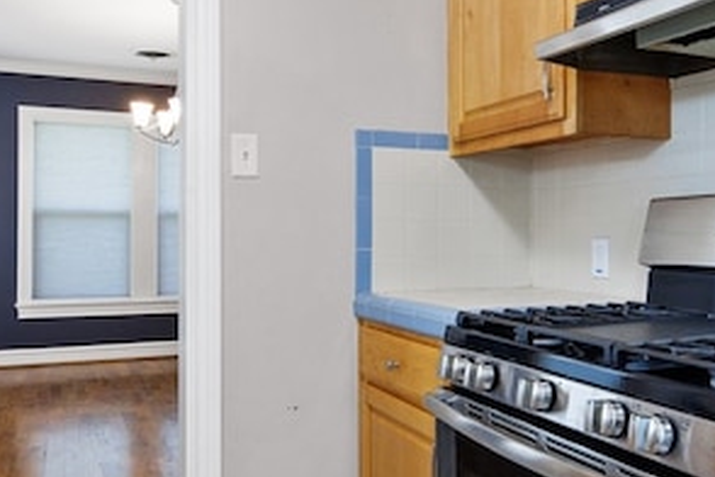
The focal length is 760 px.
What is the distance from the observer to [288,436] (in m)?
2.13

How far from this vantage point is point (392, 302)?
196 centimetres

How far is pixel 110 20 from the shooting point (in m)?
4.79

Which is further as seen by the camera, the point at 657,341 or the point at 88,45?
the point at 88,45

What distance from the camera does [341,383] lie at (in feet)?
7.17

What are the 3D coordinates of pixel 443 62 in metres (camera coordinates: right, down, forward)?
(0.26, -0.54, 2.31)

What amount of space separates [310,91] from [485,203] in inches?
25.7

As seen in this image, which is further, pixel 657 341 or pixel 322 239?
pixel 322 239

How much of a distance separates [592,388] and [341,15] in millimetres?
1422

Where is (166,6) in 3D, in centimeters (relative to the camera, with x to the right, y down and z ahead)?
(-111, -136, 448)

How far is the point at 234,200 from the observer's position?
81.5 inches

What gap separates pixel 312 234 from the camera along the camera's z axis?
7.08ft

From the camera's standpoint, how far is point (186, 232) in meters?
2.03

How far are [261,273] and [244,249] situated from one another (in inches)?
3.2

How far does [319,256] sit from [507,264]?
2.04ft

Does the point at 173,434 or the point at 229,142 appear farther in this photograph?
the point at 173,434

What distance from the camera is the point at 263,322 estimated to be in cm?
210

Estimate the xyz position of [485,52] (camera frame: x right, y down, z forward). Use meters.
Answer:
(0.35, -0.51, 2.10)

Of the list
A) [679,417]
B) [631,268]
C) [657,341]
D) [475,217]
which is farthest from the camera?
[475,217]

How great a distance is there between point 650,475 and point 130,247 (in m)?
5.79

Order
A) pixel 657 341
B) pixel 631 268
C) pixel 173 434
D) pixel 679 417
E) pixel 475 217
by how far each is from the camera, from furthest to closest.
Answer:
pixel 173 434 > pixel 475 217 > pixel 631 268 > pixel 657 341 > pixel 679 417

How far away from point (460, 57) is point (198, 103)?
775 millimetres

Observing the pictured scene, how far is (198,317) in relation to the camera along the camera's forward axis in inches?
79.9
